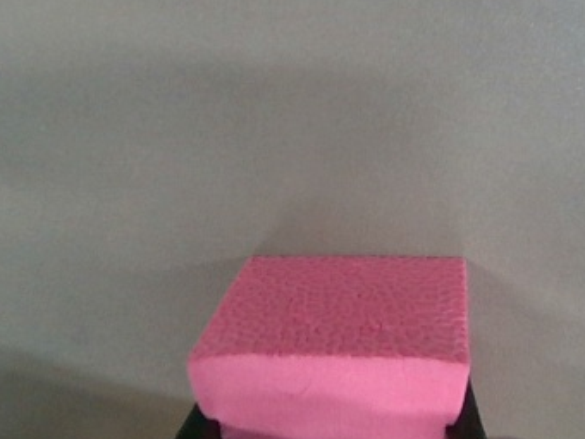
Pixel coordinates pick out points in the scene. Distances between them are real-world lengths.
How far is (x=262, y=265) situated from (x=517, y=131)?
0.075 metres

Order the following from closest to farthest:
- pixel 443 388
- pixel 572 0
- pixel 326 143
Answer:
pixel 443 388 → pixel 572 0 → pixel 326 143

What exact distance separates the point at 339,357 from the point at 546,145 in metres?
0.083

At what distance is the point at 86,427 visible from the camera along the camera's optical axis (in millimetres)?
214

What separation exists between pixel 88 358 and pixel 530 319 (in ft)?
0.419

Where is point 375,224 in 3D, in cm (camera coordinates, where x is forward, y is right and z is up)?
(18.0, 2.3, -0.1)

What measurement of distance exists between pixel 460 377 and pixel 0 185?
0.462 feet

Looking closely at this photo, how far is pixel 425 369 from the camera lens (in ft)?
0.403

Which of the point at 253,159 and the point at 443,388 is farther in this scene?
the point at 253,159

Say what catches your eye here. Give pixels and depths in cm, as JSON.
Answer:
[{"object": "pink block", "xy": [338, 341], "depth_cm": 13.0}]

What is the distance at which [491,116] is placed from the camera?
166 mm

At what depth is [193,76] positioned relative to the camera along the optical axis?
179mm

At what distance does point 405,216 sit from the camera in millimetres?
178

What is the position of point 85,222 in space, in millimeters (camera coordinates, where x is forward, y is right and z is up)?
(196, -57, -1)

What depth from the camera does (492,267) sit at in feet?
0.580

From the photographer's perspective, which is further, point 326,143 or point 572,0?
point 326,143

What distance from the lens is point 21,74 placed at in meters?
0.188

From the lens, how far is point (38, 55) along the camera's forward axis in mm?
186
